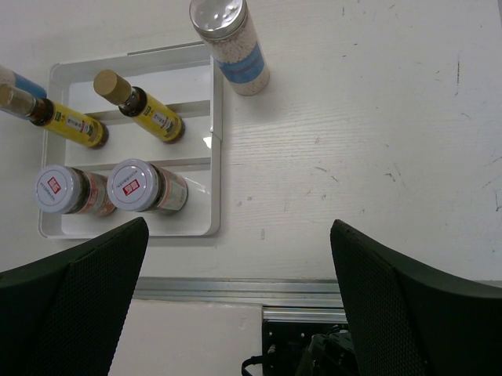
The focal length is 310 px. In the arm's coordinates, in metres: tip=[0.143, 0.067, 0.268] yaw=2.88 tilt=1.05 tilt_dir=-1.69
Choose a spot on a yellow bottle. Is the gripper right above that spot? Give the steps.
Yellow bottle: pixel (152, 115)
Where the gripper would land: (292, 234)
Gap right in the image: about -0.158 m
Gap up in the image: about 0.139 m
Image right, in the arm's axes = (cos(yaw), sin(yaw)) = (cos(2.88), sin(2.88)) = (-0.966, 0.259)
Image up, in the arm's axes = (-sin(yaw), cos(yaw)) = (-0.259, -0.966)
Move = gap right * image right + gap up * image up = -0.158 * (-0.966, 0.259) + 0.139 * (-0.259, -0.966) = (0.117, -0.175) m
Target = tip + move = (0.143, 0.067) + (0.117, -0.175) = (0.260, -0.108) m
Length of the move = sqrt(0.117^2 + (-0.175)^2) = 0.211 m
Lined up (within 0.02 m)? 0.211 >= 0.02, so no
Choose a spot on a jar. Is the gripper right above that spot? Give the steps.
Jar: pixel (222, 23)
Where the gripper would land: (292, 234)
Gap right in the image: about -0.052 m
Gap up in the image: about 0.201 m
Image right, in the arm's axes = (cos(yaw), sin(yaw)) = (cos(2.88), sin(2.88)) = (-0.966, 0.259)
Image up, in the arm's axes = (-sin(yaw), cos(yaw)) = (-0.259, -0.966)
Move = gap right * image right + gap up * image up = -0.052 * (-0.966, 0.259) + 0.201 * (-0.259, -0.966) = (-0.002, -0.208) m
Target = tip + move = (0.143, 0.067) + (-0.002, -0.208) = (0.141, -0.141) m
Length of the move = sqrt((-0.002)^2 + (-0.208)^2) = 0.208 m
Lined up (within 0.02 m)? 0.208 >= 0.02, so no
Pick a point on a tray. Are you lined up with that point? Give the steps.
Tray: pixel (182, 76)
Where the gripper would land: (292, 234)
Gap right in the image: about -0.163 m
Gap up in the image: about 0.235 m
Image right, in the arm's axes = (cos(yaw), sin(yaw)) = (cos(2.88), sin(2.88)) = (-0.966, 0.259)
Image up, in the arm's axes = (-sin(yaw), cos(yaw)) = (-0.259, -0.966)
Move = gap right * image right + gap up * image up = -0.163 * (-0.966, 0.259) + 0.235 * (-0.259, -0.966) = (0.097, -0.269) m
Target = tip + move = (0.143, 0.067) + (0.097, -0.269) = (0.240, -0.202) m
Length of the move = sqrt(0.097^2 + (-0.269)^2) = 0.286 m
Lined up (within 0.02 m)? 0.286 >= 0.02, so no
